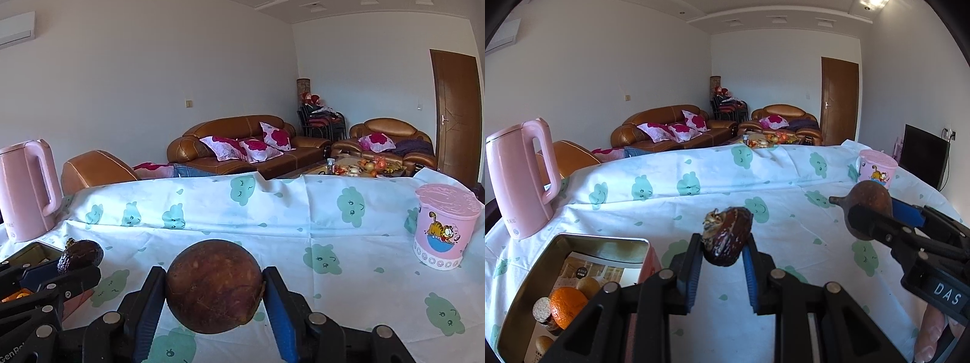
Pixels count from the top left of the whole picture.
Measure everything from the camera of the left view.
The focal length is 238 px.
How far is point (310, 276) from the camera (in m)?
0.238
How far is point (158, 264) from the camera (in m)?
0.300
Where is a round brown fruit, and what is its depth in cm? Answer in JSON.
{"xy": [214, 286], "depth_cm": 9.8}
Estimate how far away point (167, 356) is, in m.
0.171
